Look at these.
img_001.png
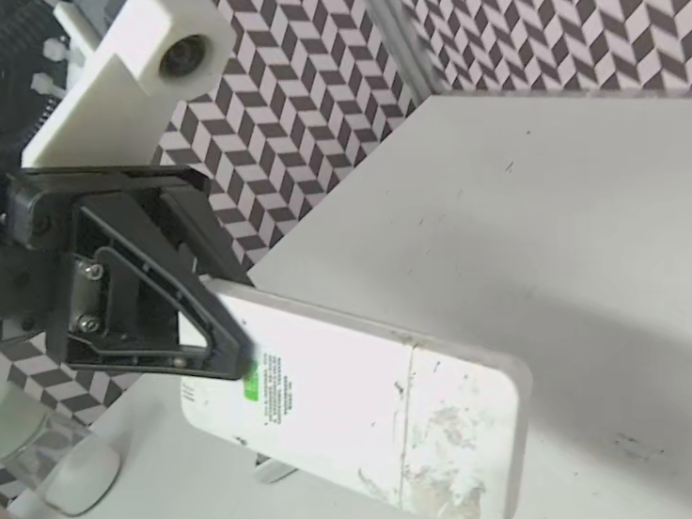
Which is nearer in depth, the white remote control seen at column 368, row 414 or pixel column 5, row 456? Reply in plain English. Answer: Should be the white remote control seen at column 368, row 414.
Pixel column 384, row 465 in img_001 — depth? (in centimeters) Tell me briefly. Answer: About 20.5 centimetres.
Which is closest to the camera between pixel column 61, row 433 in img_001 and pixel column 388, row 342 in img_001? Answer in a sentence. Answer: Pixel column 388, row 342 in img_001 is the nearer one.
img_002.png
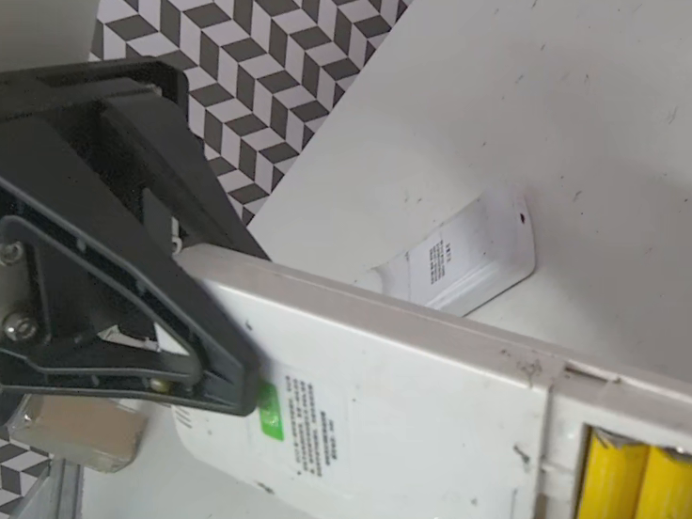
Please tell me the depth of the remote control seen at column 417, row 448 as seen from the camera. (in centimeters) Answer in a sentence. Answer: It's roughly 12.2 centimetres from the lens.
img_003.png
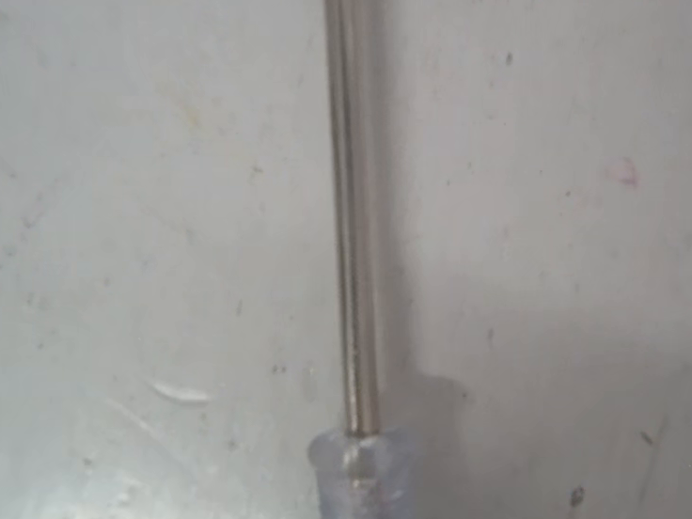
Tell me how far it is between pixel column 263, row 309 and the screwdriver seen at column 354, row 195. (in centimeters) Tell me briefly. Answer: Roughly 2.2 centimetres in a straight line.
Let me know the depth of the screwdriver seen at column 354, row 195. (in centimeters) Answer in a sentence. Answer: The camera is 9.5 centimetres from the screwdriver seen at column 354, row 195.
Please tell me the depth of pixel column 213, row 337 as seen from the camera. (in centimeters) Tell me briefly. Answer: About 10.0 centimetres.
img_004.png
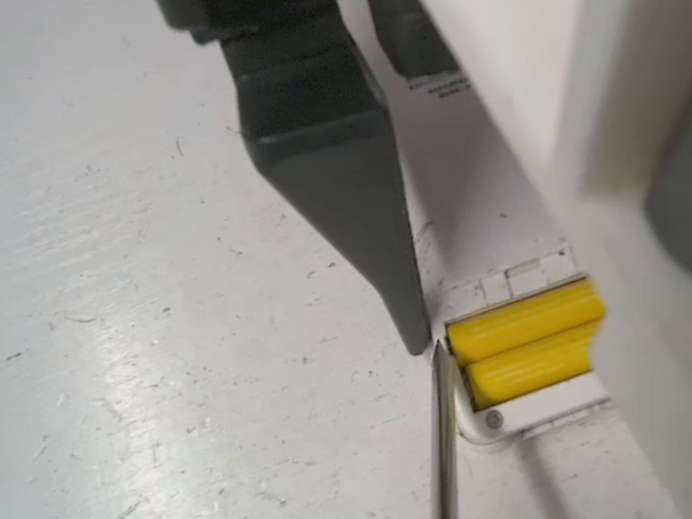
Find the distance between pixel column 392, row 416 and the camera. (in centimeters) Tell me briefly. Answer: About 15.7 centimetres.
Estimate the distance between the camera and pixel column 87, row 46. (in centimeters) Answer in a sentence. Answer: It's about 21.7 centimetres away.
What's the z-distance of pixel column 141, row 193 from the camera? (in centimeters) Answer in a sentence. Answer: It's 19.3 centimetres away.
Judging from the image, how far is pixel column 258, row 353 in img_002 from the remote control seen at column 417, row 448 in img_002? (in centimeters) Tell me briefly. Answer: ~4.2 centimetres
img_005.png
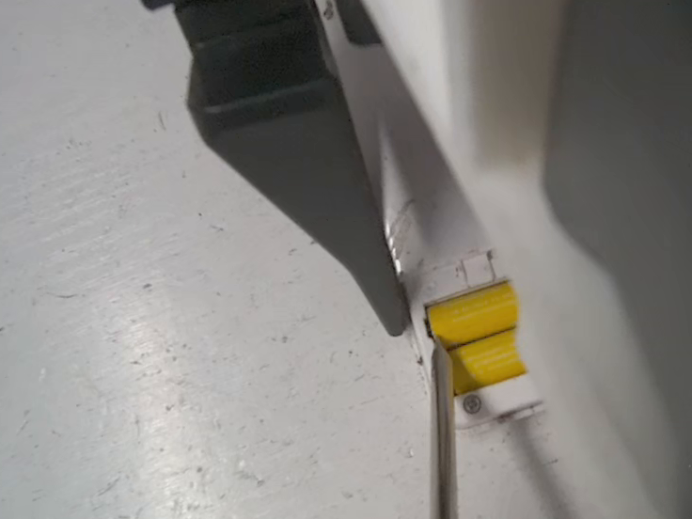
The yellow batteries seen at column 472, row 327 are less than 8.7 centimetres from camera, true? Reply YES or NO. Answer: NO
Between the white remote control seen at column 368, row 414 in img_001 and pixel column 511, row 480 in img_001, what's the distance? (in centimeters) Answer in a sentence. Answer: They're about 5.0 centimetres apart.
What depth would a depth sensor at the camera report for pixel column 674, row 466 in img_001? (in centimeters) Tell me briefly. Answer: 28.6 centimetres.
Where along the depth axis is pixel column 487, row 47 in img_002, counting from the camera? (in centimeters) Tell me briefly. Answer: Approximately 42.9 centimetres.
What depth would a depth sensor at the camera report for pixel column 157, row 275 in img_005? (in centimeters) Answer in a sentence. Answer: It's about 17.9 centimetres away.
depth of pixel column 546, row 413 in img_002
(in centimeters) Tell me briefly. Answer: Depth: 10.2 centimetres.
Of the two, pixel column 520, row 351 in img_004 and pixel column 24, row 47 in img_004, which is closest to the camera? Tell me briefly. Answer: Looks like pixel column 520, row 351 in img_004.
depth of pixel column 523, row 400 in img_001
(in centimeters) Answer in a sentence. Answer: That's 18.0 centimetres.
